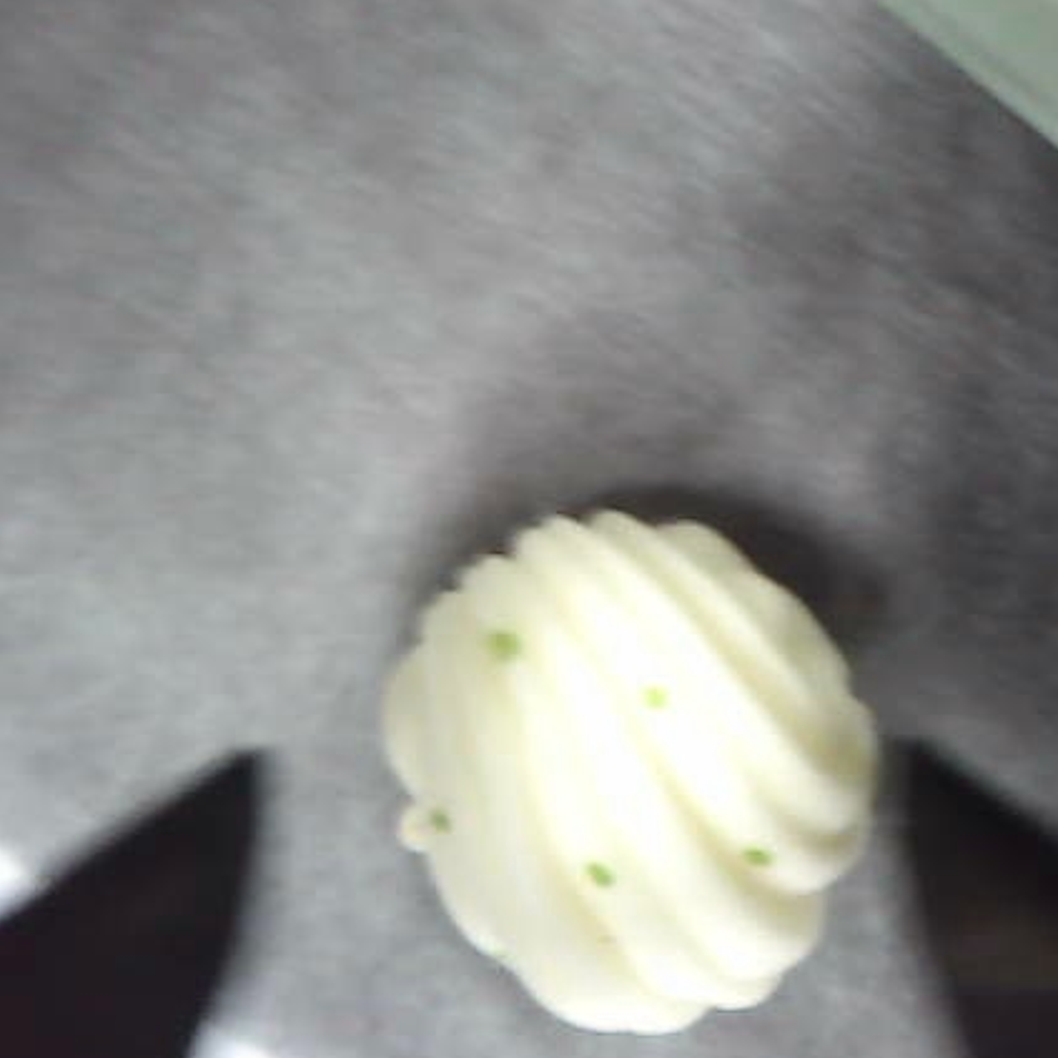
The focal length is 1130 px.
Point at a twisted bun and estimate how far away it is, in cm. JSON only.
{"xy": [628, 765], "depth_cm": 11.3}
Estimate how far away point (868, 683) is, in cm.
14.2
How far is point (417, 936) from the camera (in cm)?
15.0
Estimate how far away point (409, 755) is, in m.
0.13
